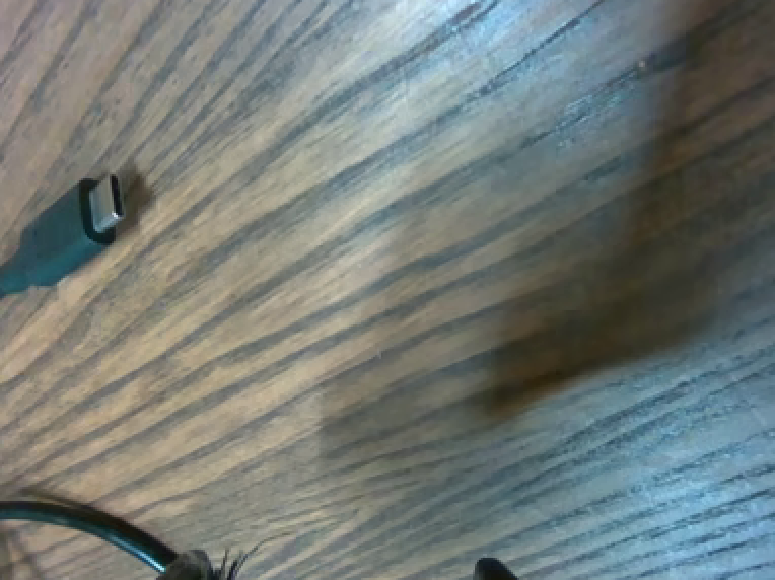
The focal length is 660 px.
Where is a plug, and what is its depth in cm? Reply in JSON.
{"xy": [69, 232], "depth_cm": 11.4}
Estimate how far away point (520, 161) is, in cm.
9.1
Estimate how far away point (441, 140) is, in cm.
9.3
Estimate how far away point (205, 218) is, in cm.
11.4
